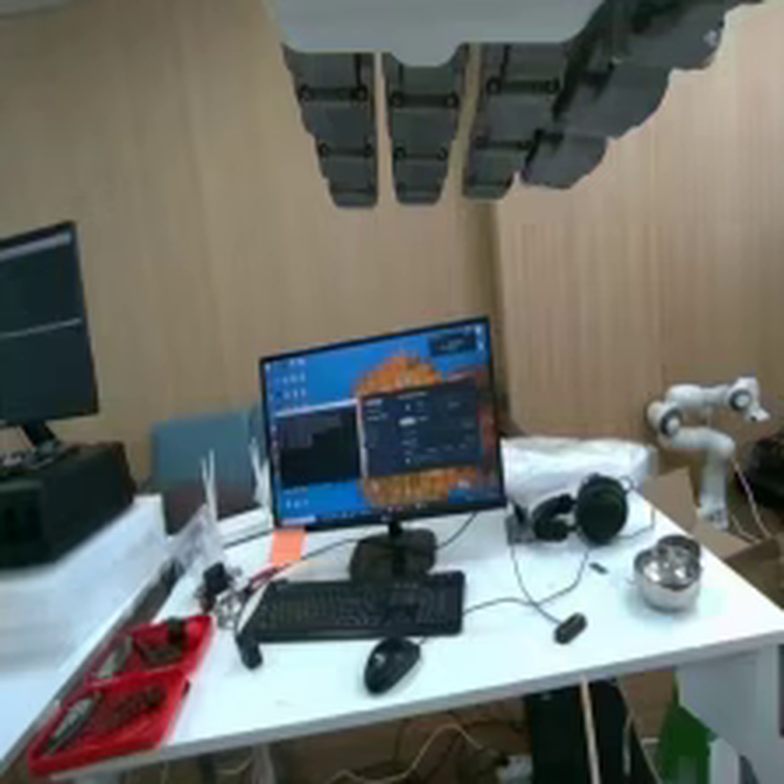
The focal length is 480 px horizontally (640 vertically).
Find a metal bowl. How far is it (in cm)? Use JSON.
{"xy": [670, 572], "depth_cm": 82.7}
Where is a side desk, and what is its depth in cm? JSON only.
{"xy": [491, 656], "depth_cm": 79.1}
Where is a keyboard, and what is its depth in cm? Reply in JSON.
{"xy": [355, 607], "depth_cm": 95.4}
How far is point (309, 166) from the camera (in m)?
2.55
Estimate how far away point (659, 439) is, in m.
2.46
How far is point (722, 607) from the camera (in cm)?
79.5
